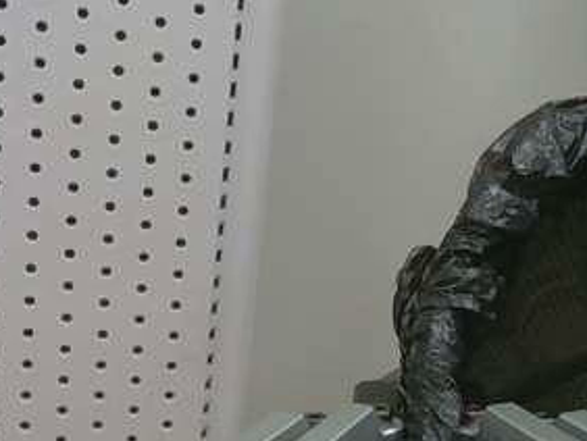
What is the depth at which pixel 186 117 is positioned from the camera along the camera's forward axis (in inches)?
15.63

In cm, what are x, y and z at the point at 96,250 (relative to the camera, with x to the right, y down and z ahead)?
(-9.3, 1.4, 40.3)

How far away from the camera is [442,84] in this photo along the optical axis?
95.9 cm

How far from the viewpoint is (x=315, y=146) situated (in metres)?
0.954

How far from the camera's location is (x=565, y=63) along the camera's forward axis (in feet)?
3.199

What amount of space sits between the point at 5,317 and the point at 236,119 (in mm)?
144

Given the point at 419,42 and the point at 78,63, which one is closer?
the point at 78,63

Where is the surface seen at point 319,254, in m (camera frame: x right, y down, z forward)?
(0.032, 0.041, 0.985)

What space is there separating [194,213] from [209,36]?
0.085 m

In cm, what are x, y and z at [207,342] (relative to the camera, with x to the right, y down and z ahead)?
(-4.3, 6.2, 42.5)

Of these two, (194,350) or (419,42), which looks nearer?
(194,350)

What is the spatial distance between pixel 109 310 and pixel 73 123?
9.2 cm

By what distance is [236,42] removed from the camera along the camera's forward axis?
401mm

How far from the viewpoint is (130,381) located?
421 millimetres

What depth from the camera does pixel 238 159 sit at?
16.35 inches

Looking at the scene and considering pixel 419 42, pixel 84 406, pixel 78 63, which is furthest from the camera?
pixel 419 42

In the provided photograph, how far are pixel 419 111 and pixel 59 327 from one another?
0.639 m

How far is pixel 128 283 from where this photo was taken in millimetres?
410

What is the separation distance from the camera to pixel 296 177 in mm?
959

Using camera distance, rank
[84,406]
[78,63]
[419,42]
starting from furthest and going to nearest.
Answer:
[419,42] > [84,406] > [78,63]

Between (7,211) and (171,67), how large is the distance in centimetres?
10.1

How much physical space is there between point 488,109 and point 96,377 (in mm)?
683
